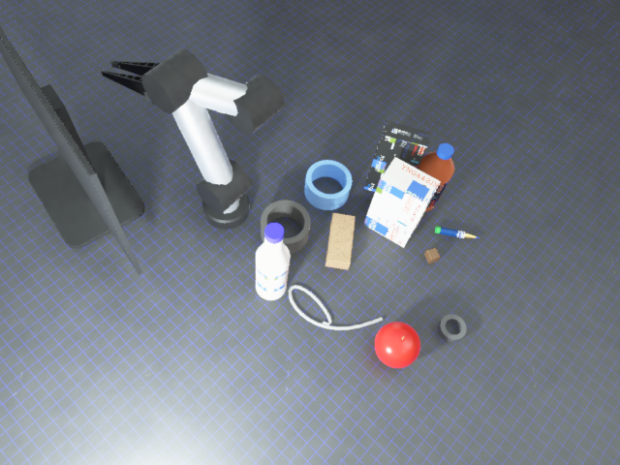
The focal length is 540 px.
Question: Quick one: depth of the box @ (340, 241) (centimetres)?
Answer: 108.2 centimeters

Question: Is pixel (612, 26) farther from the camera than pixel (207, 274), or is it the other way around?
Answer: pixel (612, 26)

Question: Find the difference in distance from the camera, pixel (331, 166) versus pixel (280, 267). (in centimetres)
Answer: 23.2 centimeters

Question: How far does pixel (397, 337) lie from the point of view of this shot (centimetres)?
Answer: 95.0 centimeters

